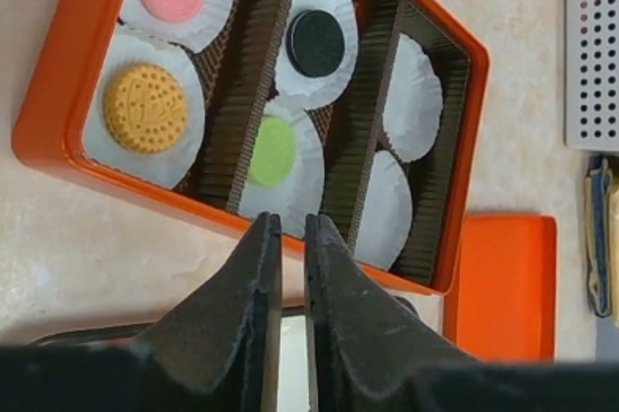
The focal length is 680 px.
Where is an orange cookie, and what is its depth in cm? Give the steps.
Position in the image: (144, 91)
Edges: (144, 65), (144, 153)
Span in pixels = 153 - 65 = 88 px
Real span ≈ 4.7 cm
Distance = focal length · real span / span in pixels = 680 · 4.7 / 88 = 36.3 cm
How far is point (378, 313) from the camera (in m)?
0.091
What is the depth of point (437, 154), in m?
0.537
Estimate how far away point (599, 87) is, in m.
0.760
